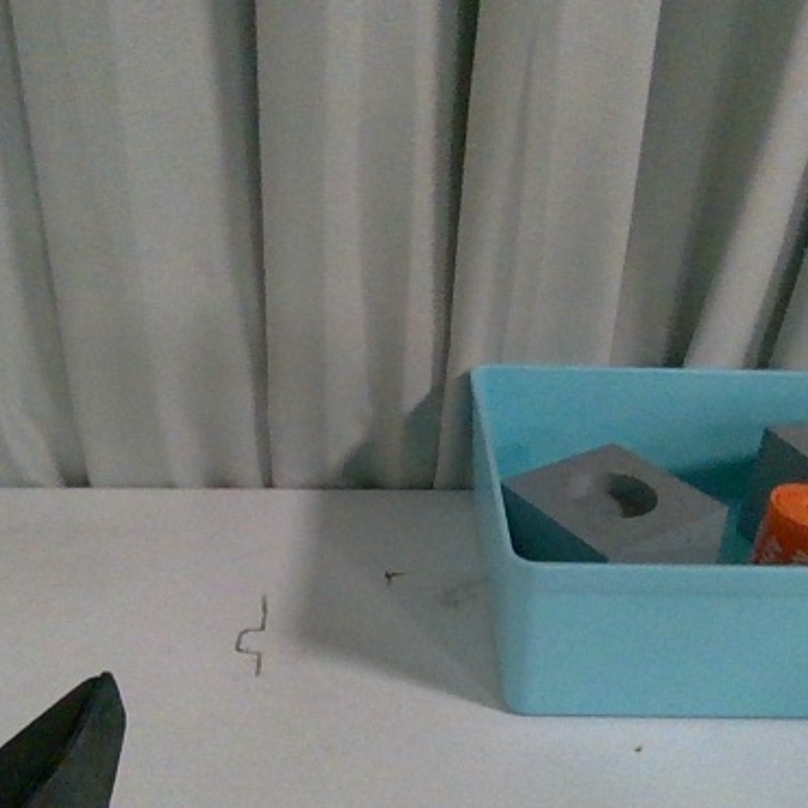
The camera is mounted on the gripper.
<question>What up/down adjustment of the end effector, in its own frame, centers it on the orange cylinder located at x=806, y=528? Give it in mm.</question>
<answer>Down: 174 mm</answer>
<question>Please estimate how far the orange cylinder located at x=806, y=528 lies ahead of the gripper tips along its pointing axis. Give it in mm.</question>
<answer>317 mm</answer>
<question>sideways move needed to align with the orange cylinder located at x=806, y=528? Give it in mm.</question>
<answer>Right: 221 mm</answer>
